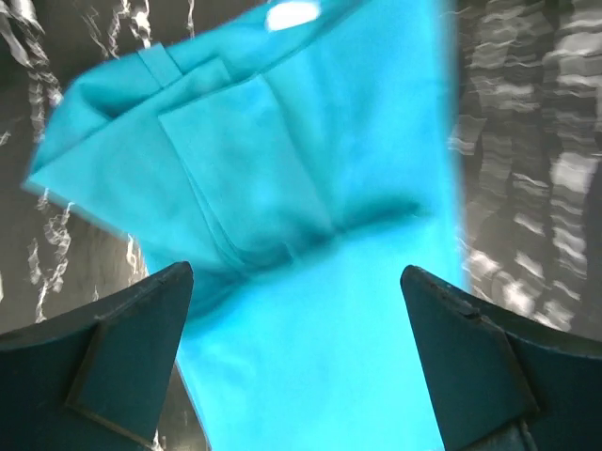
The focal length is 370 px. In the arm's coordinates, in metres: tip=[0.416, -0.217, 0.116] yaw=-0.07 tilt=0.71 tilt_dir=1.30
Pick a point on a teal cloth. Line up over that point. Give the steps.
Teal cloth: at (278, 160)
Going straight down, the gripper lands at: (275, 234)
Error right in the picture ≈ 0.002 m
Error up in the picture ≈ 0.047 m
Picture right, in the arm's axes = (cos(yaw), sin(yaw)) = (cos(-0.07), sin(-0.07)) = (0.998, -0.070)
Picture up, in the arm's axes = (-sin(yaw), cos(yaw)) = (0.070, 0.998)
Move = error right × picture right + error up × picture up = 0.002 × (0.998, -0.070) + 0.047 × (0.070, 0.998) = (0.005, 0.047) m
Target = tip + move = (0.416, -0.217) + (0.005, 0.047) = (0.421, -0.170) m
Length of the move = √(0.005² + 0.047²) = 0.047 m
Already lined up (within 0.02 m)? 0.047 ≥ 0.02, so no
